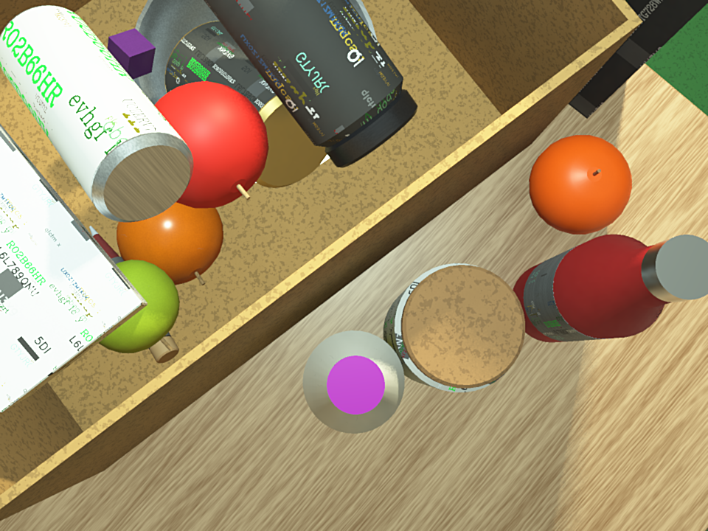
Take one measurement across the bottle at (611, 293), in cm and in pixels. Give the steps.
Actual span ≈ 5.8 cm
Edges: (608, 235), (615, 338)
Apparent span = sqrt((615 - 608)^2 + (338 - 235)^2) = 103 px
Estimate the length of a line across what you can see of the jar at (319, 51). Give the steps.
Actual span ≈ 6.3 cm
Edges: (271, 88), (362, 19)
Apparent span = sqrt((362 - 271)^2 + (88 - 19)^2) = 114 px
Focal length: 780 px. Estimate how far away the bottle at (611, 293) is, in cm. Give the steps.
Depth = focal length * actual span / apparent span = 780 * 5.8 / 103 = 43.9 cm
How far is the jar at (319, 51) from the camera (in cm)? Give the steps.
Depth = focal length * actual span / apparent span = 780 * 6.3 / 114 = 43.1 cm
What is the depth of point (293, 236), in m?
0.583
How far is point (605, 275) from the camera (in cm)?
41.3
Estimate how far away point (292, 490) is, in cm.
56.4
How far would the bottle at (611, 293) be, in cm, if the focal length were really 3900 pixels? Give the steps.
Depth = focal length * actual span / apparent span = 3900 * 5.8 / 103 = 219.6 cm
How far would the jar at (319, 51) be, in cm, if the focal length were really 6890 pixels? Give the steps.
Depth = focal length * actual span / apparent span = 6890 * 6.3 / 114 = 380.8 cm
